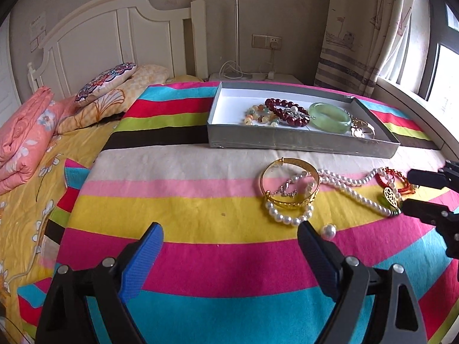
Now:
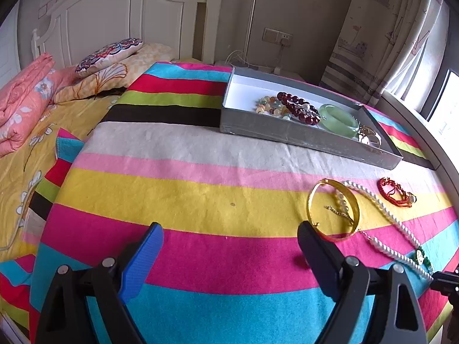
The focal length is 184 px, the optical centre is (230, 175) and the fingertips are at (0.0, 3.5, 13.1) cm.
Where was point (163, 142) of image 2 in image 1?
[158, 164]
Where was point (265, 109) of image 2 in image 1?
[253, 118]
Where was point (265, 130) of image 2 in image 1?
[252, 140]
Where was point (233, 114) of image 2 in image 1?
[220, 129]
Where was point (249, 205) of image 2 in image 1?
[239, 213]
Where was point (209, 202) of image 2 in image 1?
[201, 214]
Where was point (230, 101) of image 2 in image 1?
[218, 116]
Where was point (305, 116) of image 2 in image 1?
[294, 119]
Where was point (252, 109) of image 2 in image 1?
[240, 120]
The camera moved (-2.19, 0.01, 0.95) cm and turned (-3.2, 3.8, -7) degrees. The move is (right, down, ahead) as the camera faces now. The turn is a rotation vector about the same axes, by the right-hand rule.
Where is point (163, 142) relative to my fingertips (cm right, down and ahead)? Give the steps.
Same point in image 1: (158, 164)
Lens distortion: small
Corrected for the turn = (158, 164) rotated by (3.2, -3.8, 7) degrees = (146, 143)
Disparity in x = 146 − 163 = -17 px
Pixels from centre = 146 − 230 = -84 px
Depth = (focal length × move right − pixels from centre × move ahead) ÷ disparity = (184 × (-2.19) − (-84) × 0.95) ÷ (-17) = (-402.96 − (-79.8)) ÷ (-17) = -323.16 ÷ (-17) = 19.0 cm
Right of the camera ≈ -7.4 cm
Down from the camera ≈ -3.6 cm
From the fingertips = (right, down, depth) − fingertips = (-7.4, -3.6, 19.0) − (0.0, 3.5, 13.1) = (-7.4, -7.1, 5.9) cm
Would closing now pinch that exact spot? no
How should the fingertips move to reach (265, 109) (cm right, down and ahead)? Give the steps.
Same point in image 1: (253, 118)
Lens distortion: small
Corrected for the turn = (253, 118) rotated by (3.2, -3.8, 7) degrees = (248, 110)
Disparity in x = 248 − 265 = -17 px
Pixels from centre = 248 − 230 = 18 px
Depth = (focal length × move right − pixels from centre × move ahead) ÷ disparity = (184 × (-2.19) − 18 × 0.95) ÷ (-17) = (-402.96 − 17.1) ÷ (-17) = -420.06 ÷ (-17) = 24.7 cm
Right of the camera ≈ 5.0 cm
Down from the camera ≈ -9.4 cm
From the fingertips = (right, down, depth) − fingertips = (5.0, -9.4, 24.7) − (0.0, 3.5, 13.1) = (5.0, -12.9, 11.6) cm
Would closing now pinch that exact spot? no
